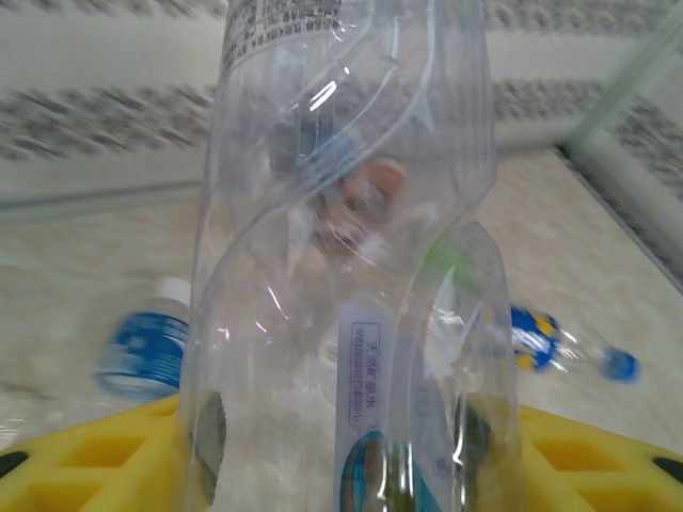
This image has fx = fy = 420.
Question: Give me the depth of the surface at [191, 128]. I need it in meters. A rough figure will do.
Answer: 0.42 metres

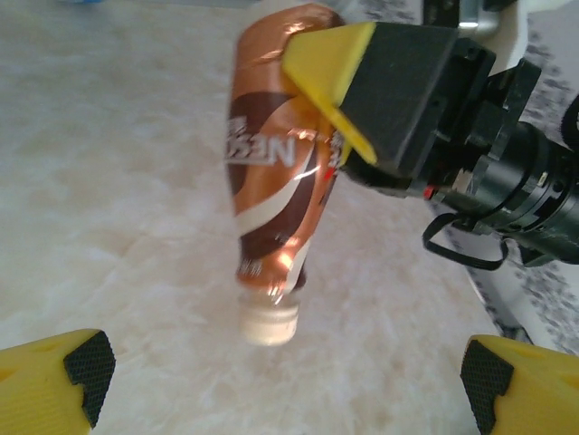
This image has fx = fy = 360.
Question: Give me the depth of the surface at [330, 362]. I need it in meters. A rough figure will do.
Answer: 0.38 metres

